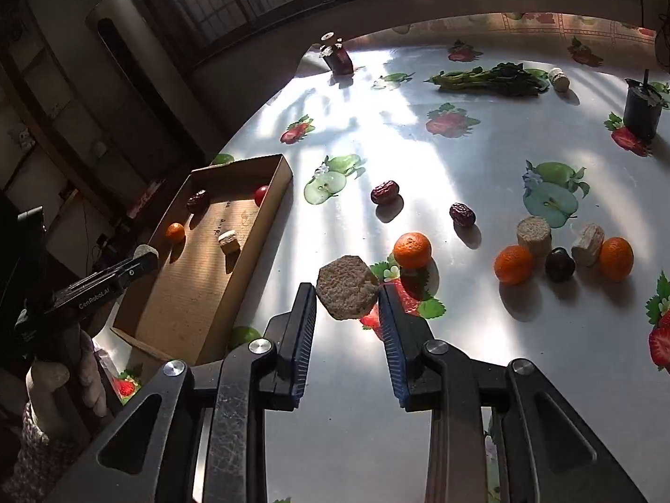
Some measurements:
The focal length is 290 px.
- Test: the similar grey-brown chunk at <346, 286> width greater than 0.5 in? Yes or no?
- Yes.
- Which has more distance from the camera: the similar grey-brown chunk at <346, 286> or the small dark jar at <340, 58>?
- The small dark jar.
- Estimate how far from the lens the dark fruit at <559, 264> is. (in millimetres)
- 175 mm.
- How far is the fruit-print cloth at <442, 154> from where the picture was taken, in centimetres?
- 32.2 cm.
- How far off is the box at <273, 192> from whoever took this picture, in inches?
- 14.0 in.
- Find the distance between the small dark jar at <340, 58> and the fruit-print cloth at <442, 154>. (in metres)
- 0.427 m.
